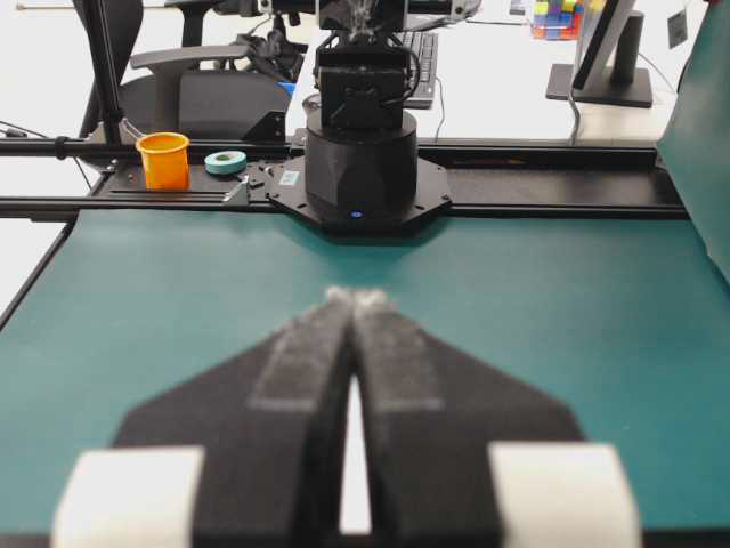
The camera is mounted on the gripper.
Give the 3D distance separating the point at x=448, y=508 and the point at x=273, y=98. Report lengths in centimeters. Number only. 158.9
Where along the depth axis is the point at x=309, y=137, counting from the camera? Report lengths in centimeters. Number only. 75.8
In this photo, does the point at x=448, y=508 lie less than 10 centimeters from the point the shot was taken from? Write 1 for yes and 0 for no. 1
